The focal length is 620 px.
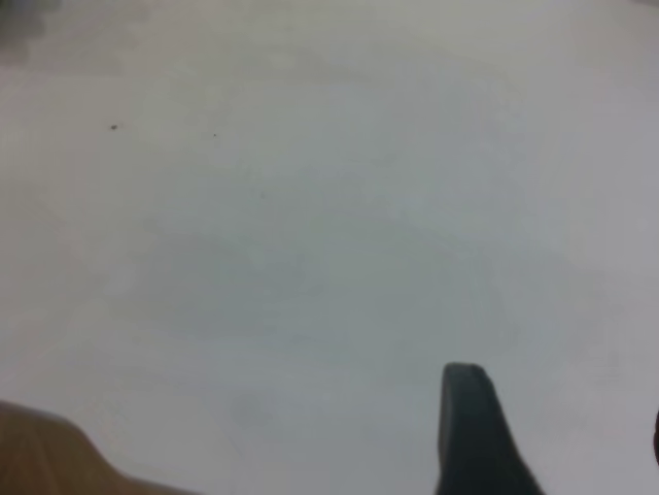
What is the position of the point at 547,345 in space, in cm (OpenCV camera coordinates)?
(16.5, 6.9, 46.7)

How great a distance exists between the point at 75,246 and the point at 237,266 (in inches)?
4.91

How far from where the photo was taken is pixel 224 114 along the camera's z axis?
563 mm

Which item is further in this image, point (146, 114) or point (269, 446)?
point (146, 114)

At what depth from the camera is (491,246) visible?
50.9 cm

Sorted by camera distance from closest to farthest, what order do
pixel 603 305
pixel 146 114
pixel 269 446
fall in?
pixel 269 446
pixel 603 305
pixel 146 114

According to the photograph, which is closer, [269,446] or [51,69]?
[269,446]

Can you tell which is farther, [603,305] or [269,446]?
[603,305]

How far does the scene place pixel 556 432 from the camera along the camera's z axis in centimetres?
43.5

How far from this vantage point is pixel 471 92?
0.596m

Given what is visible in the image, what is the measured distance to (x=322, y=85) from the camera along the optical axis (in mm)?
589

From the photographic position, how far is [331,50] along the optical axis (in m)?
0.614

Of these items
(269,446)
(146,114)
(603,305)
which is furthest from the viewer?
(146,114)

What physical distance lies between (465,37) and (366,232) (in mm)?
260

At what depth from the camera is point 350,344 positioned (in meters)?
0.458

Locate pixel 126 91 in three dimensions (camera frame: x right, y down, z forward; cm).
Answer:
(-17.8, -14.6, 56.9)

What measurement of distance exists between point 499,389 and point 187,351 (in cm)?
22.4

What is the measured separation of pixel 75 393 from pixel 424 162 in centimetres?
33.3

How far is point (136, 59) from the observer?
1.937ft

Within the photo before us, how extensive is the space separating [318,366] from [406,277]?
3.97 inches

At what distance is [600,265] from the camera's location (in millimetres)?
506

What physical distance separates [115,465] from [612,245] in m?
0.410

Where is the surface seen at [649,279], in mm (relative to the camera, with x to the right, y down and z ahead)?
(258, 22, 502)
